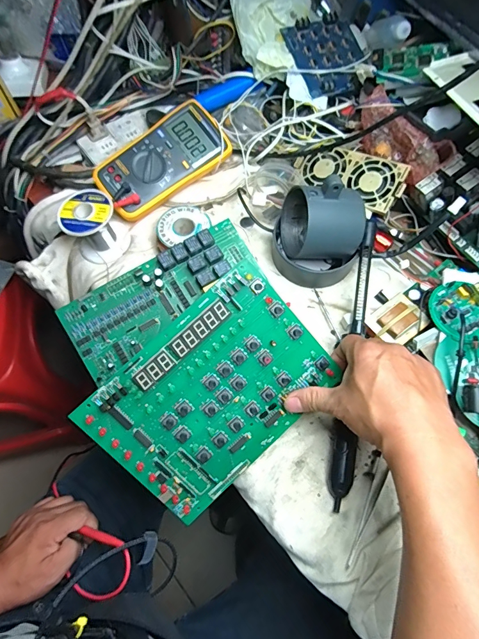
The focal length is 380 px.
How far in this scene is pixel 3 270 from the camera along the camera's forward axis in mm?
712

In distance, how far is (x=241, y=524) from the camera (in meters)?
0.878

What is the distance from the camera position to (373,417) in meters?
0.299

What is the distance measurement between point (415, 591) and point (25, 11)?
845mm

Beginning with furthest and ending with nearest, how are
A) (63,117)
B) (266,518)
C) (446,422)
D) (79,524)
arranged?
(63,117) > (79,524) > (266,518) > (446,422)

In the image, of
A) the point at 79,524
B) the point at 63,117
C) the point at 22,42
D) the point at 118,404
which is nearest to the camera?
the point at 118,404

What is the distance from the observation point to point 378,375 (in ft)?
1.018

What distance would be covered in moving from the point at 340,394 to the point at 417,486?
3.90 inches

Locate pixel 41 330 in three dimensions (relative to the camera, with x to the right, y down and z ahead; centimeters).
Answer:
(-61.1, 3.3, 117.4)

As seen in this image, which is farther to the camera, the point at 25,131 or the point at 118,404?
the point at 25,131

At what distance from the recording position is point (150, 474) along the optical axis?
0.361 meters

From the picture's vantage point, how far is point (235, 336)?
365 millimetres

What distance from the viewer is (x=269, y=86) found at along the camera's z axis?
0.572 m

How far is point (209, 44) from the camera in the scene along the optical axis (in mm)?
580

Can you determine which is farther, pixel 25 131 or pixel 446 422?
pixel 25 131

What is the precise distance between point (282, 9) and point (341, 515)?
2.152 ft

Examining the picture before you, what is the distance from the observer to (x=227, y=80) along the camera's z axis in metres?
0.558

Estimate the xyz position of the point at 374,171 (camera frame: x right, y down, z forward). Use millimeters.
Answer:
(169, -185, 475)

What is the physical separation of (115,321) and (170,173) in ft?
0.690

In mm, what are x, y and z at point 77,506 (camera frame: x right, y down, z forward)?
(-197, 227, 461)

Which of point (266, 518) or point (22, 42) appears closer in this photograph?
point (266, 518)

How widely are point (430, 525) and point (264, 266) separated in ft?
1.086

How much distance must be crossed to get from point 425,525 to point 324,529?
0.482 feet
